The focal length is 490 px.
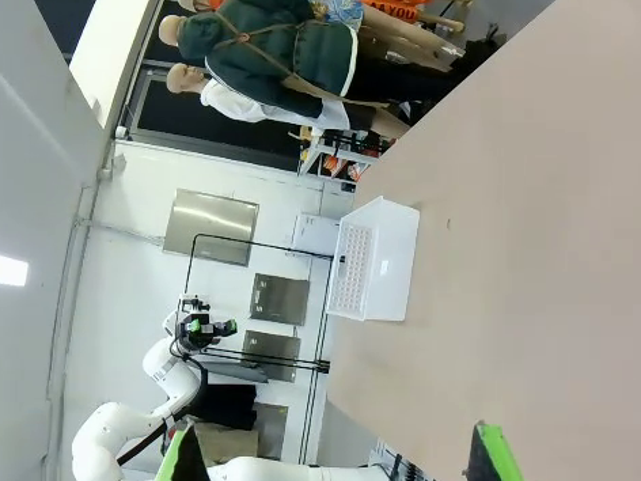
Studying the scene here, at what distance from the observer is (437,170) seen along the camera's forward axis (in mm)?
788

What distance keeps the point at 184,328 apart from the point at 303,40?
4.590ft

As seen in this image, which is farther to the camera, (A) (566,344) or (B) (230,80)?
(B) (230,80)

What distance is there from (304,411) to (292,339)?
0.678 m

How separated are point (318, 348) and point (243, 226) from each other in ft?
4.253

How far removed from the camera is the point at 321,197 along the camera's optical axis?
4.585 m

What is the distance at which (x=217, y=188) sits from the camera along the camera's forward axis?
440.7 centimetres

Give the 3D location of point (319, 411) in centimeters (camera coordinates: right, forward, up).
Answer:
(-1.0, 434.3, -155.8)

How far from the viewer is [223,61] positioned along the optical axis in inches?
78.08

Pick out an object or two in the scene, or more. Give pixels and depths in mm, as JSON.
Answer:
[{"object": "basket", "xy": [376, 262], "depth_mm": 798}]

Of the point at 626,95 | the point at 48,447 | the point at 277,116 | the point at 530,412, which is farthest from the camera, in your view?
the point at 48,447

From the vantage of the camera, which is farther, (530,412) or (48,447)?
(48,447)

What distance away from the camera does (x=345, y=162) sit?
3.494 m

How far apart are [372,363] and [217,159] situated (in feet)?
12.444

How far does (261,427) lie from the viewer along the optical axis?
4210 mm

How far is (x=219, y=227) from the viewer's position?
14.310ft

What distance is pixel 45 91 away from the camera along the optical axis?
2.792 meters

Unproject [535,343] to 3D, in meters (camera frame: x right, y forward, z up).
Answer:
(0.215, 0.454, -0.099)
